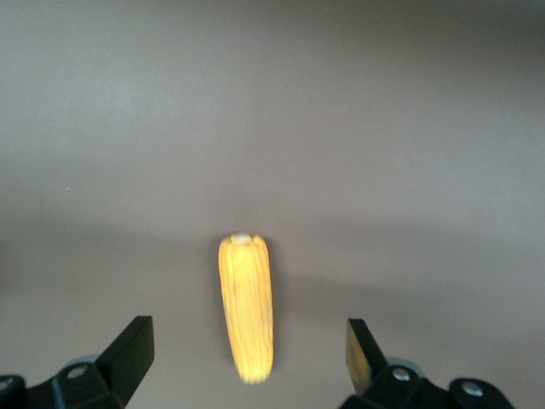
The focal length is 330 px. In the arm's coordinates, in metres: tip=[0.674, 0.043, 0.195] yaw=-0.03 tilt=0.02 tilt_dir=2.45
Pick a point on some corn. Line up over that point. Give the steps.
Corn: pixel (244, 272)
Going straight down, the gripper lands at: (265, 247)
Offset right in the image ≈ -0.020 m
Offset up in the image ≈ -0.021 m
Image right, in the arm's axes = (cos(yaw), sin(yaw)) = (cos(-0.03), sin(-0.03)) = (1.000, -0.030)
Image up, in the arm's axes = (-sin(yaw), cos(yaw)) = (0.030, 1.000)
Move = offset right × image right + offset up × image up = -0.020 × (1.000, -0.030) + (-0.021) × (0.030, 1.000) = (-0.021, -0.020) m
Target = tip + move = (0.674, 0.043) + (-0.021, -0.020) = (0.653, 0.023) m
Length of the move = √((-0.021)² + (-0.020)²) = 0.029 m
Already lined up (within 0.02 m)? 0.029 ≥ 0.02, so no
